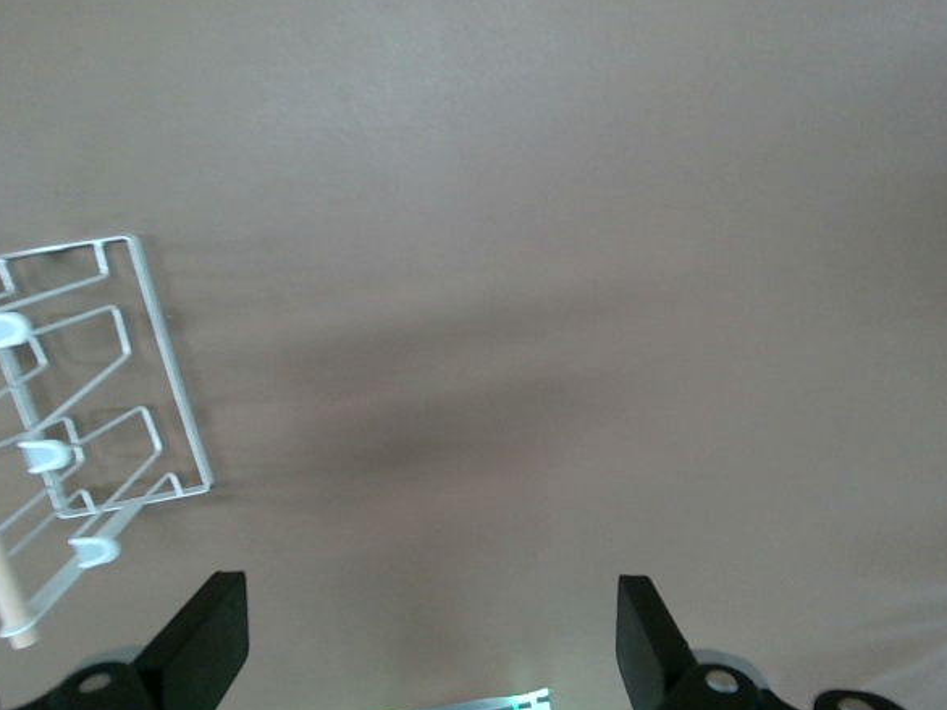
Is the target, the rack at (168, 356), left or right of where the fingers are?
=> left
Forward gap along the gripper's pointing direction between gripper tips and the rack at (168, 356) (m)? No need to be exact. Leave out the unit.
=> 0.36
